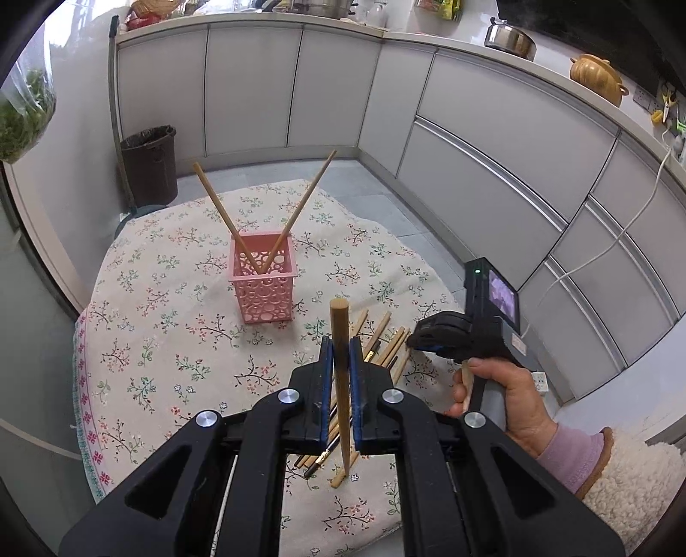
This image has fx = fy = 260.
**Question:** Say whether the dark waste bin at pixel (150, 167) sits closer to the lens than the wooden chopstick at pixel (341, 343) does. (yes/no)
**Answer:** no

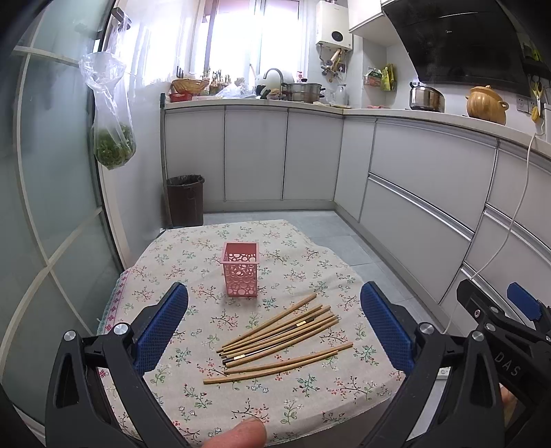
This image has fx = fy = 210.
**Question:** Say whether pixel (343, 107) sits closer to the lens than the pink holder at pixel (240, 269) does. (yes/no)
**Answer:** no

